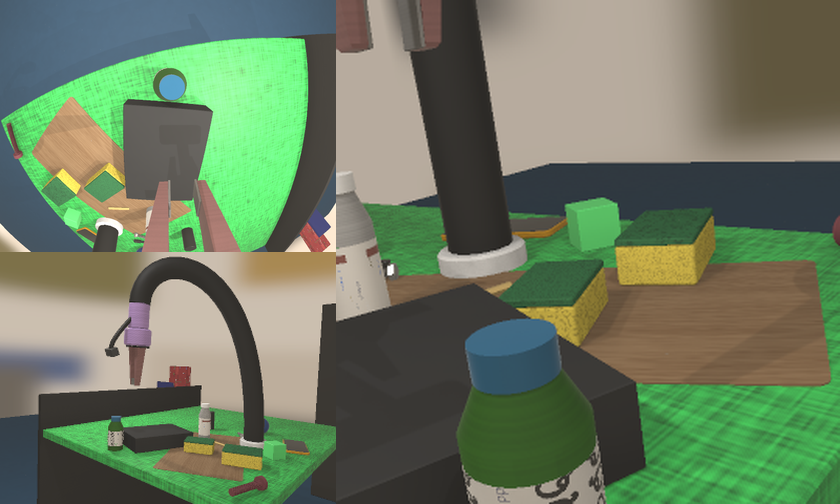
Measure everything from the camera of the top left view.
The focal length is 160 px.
Q: I'm trying to figure out if the cylinder at column 189, row 239 or the box at column 163, row 147 is closer to the camera. Which? Use a full sentence.
A: Between the cylinder at column 189, row 239 and the box at column 163, row 147, the one closer to the camera is the box.
Q: what depth is the bottle at column 170, row 84 at
Roughly is fine. Use a full sentence.
A: The bottle at column 170, row 84 lies at roughly 18 cm from the camera.
Q: Which is the closer of the two, the bolt at column 14, row 142 or the point at column 88, row 66? Use a full sentence.
A: Comparing the bolt at column 14, row 142 and the point at column 88, row 66, the smaller distance from the camera belongs to the bolt at column 14, row 142.
Q: Can you tell me whether the sponge at column 105, row 183 or the point at column 255, row 211 is closer to the camera? Use a full sentence.
A: Measured from the camera, the closer of the sponge at column 105, row 183 and the point at column 255, row 211 is the sponge at column 105, row 183.
Q: In terms of depth, which comes first from the camera: the point at column 223, row 164 or the point at column 293, row 6? Use a full sentence.
A: Of the point at column 293, row 6 and the point at column 223, row 164, the one nearer the lens is the point at column 223, row 164.
Q: Which is closer: the point at column 48, row 223, the point at column 86, row 215? Use a full sentence.
A: Weighing the point at column 48, row 223 against the point at column 86, row 215 for camera distance, the nearer is the point at column 86, row 215.
